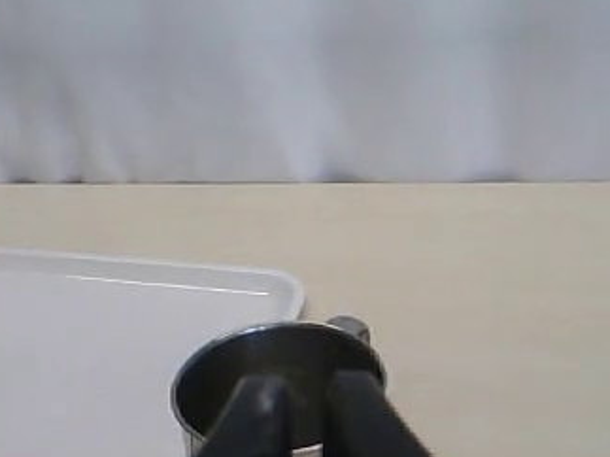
Is the spot at pixel (19, 384) or is the spot at pixel (320, 31) the farther one from the camera?

the spot at pixel (320, 31)

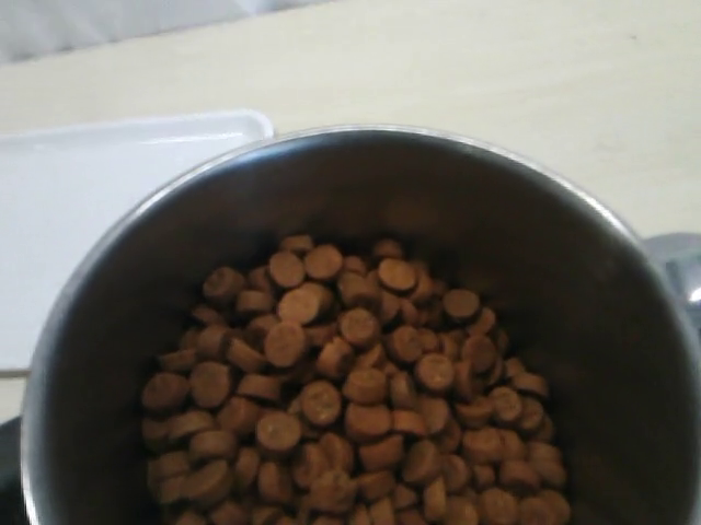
Is the spot at pixel (151, 93) or is the spot at pixel (34, 213) the farther one from the camera?

the spot at pixel (151, 93)

